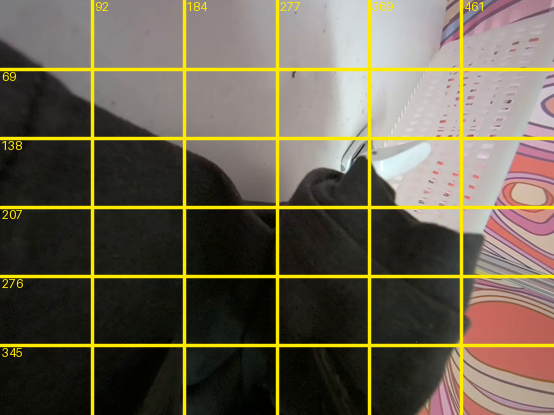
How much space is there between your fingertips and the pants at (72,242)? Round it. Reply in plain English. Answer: 0.07 meters, roughly.
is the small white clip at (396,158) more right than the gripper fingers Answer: Yep
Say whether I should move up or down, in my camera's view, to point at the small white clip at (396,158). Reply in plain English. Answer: Should be up.
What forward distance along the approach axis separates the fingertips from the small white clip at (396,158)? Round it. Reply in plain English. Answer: Roughly 0.15 meters.
